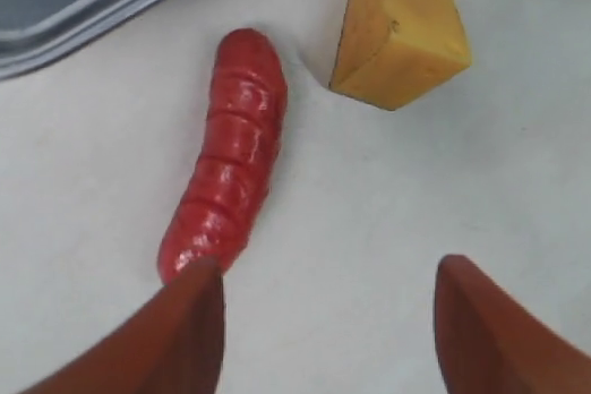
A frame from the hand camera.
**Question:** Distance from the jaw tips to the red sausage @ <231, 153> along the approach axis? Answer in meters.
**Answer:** 0.072 m

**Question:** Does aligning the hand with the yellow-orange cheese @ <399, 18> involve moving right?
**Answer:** Yes

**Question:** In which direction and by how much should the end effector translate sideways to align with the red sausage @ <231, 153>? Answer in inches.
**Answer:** Left: 1.3 in

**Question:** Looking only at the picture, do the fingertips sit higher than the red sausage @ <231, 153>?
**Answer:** No

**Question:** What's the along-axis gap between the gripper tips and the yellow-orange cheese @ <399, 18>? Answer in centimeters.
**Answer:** 9.3 cm

